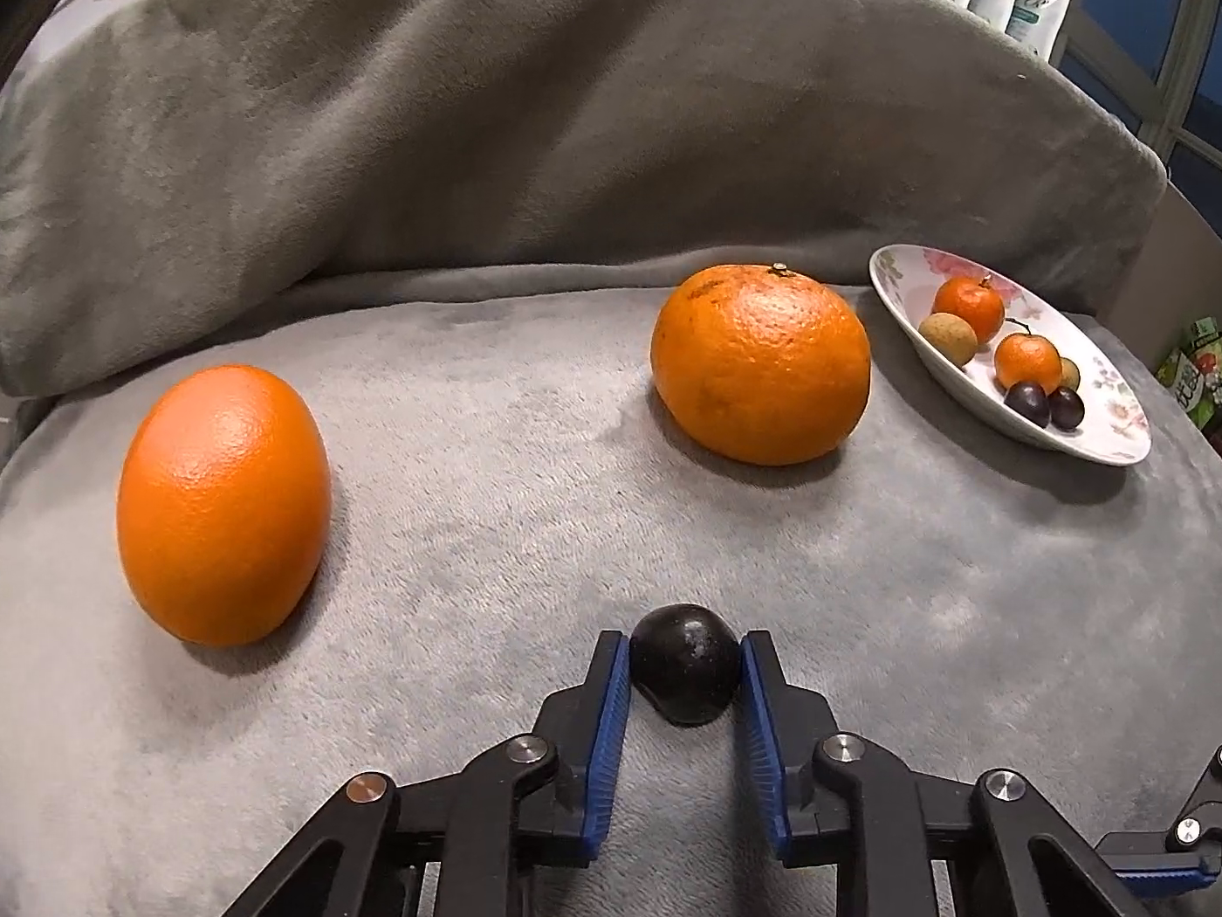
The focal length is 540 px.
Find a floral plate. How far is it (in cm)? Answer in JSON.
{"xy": [906, 272], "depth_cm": 25.8}
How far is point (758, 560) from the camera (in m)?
0.150
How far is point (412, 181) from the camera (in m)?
0.169
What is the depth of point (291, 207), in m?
0.141
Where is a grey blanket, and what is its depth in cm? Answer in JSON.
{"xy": [523, 115], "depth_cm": 16.9}
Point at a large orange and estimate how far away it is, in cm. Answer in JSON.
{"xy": [761, 360], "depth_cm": 14.0}
